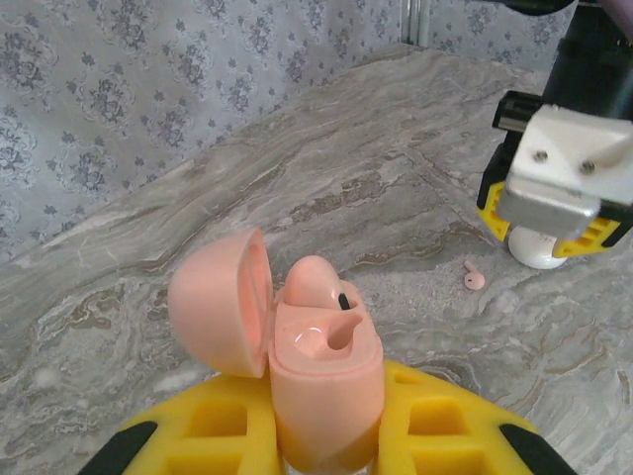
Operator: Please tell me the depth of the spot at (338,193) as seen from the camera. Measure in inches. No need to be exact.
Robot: 17
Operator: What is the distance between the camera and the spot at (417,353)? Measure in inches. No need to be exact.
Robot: 12
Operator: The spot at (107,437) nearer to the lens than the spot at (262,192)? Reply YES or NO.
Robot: YES
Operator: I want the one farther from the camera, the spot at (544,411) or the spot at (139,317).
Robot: spot at (139,317)
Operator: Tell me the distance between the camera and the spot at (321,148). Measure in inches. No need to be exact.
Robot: 20
